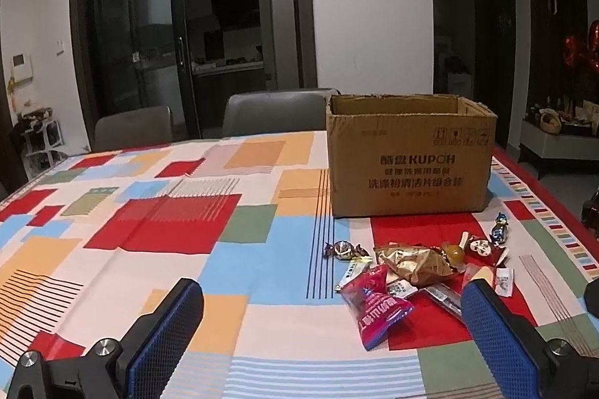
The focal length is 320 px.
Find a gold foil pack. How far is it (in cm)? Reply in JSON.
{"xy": [415, 261], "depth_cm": 31.4}
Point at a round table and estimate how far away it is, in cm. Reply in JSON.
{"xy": [79, 253], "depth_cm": 38.6}
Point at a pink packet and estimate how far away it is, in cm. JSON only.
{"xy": [377, 307], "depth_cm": 26.8}
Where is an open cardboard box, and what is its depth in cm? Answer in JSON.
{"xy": [410, 161], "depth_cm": 41.2}
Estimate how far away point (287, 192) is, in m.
0.545
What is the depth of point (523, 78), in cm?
224.4
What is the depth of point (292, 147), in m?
0.759
